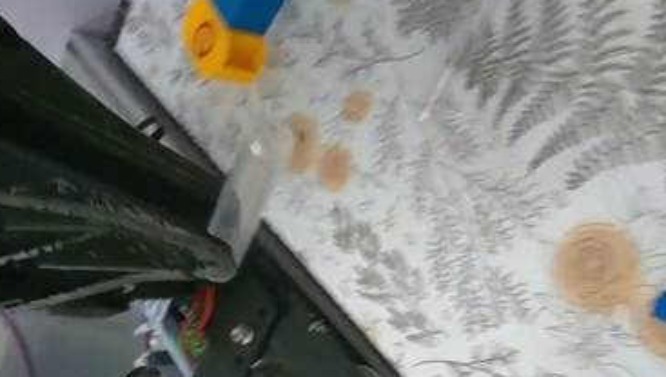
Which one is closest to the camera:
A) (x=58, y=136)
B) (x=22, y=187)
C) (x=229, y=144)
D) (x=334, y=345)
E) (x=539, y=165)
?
(x=22, y=187)

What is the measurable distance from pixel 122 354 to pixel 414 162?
337mm

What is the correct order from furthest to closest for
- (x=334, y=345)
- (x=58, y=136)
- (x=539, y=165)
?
1. (x=334, y=345)
2. (x=539, y=165)
3. (x=58, y=136)

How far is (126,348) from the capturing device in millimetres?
636

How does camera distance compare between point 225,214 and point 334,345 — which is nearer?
point 225,214

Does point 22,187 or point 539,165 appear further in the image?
point 539,165

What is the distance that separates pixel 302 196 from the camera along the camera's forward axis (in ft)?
1.630

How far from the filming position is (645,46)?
0.351 meters

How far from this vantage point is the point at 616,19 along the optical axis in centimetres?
36.1

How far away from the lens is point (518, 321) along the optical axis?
0.380 metres

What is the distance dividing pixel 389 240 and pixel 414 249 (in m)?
0.019

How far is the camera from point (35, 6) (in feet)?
2.330

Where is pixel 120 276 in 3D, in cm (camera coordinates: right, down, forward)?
(-6.3, 2.6, 22.6)

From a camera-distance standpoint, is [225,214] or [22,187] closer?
[22,187]

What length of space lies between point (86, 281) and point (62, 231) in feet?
0.070

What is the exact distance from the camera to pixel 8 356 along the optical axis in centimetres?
81.9

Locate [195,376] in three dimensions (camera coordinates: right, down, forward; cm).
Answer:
(-10.1, 13.8, 55.9)

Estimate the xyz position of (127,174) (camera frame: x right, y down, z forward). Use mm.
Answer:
(-58, -4, 220)

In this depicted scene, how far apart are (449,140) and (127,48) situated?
356 mm

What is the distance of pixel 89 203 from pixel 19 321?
67.4 centimetres

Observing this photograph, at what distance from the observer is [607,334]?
0.349 metres

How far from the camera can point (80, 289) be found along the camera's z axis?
8.95 inches

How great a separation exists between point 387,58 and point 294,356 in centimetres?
18.8
